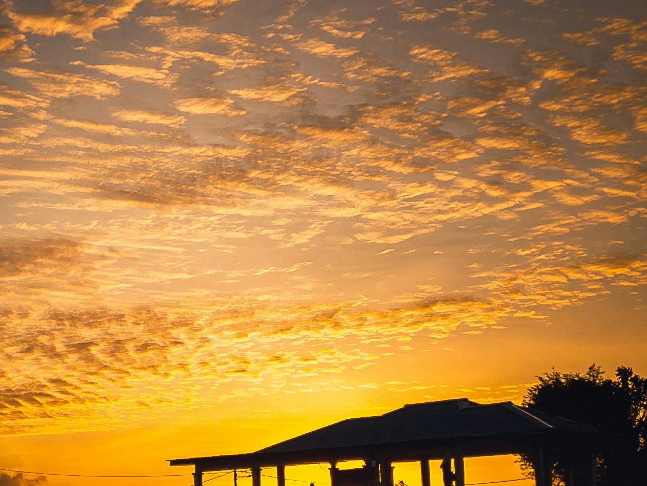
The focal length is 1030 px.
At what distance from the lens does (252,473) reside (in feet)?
150

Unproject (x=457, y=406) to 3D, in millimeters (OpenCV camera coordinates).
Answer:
(5596, 6990, 44393)

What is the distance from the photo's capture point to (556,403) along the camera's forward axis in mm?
64502

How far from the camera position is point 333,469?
47386 mm

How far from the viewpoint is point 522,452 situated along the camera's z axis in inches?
1707

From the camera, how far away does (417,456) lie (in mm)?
41772

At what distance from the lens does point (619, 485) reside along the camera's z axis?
47171 mm

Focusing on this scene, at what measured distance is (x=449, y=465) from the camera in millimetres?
41723

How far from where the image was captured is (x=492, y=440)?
128 ft

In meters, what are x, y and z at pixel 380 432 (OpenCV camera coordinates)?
(2.27, 7.87, 42.82)

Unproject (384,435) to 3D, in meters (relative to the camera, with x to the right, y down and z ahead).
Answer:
(2.39, 7.86, 42.20)

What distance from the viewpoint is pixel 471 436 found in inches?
1527
